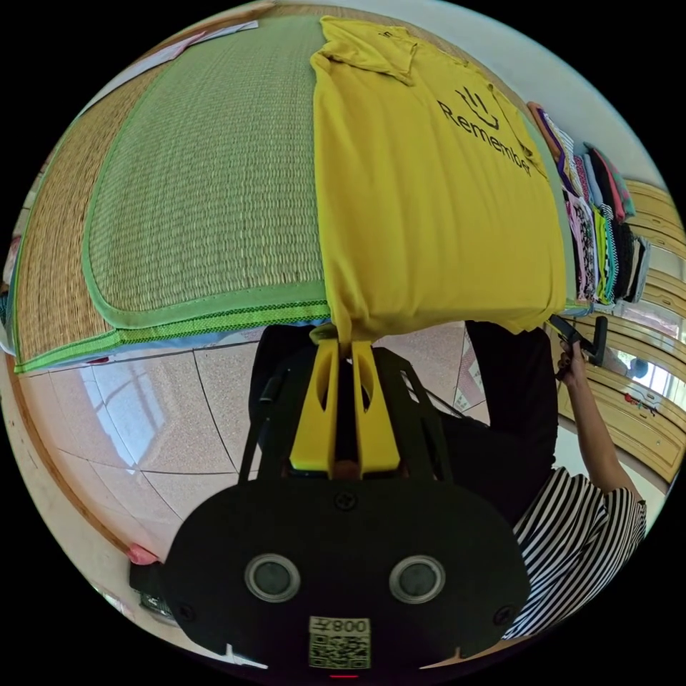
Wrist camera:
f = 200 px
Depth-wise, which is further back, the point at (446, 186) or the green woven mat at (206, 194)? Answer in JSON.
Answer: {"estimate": "point at (446, 186)"}
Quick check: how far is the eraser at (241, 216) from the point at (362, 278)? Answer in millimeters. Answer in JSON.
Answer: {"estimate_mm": null}
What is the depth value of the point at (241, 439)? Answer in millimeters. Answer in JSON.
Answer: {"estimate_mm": 1095}
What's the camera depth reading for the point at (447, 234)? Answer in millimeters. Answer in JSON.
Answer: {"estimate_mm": 249}
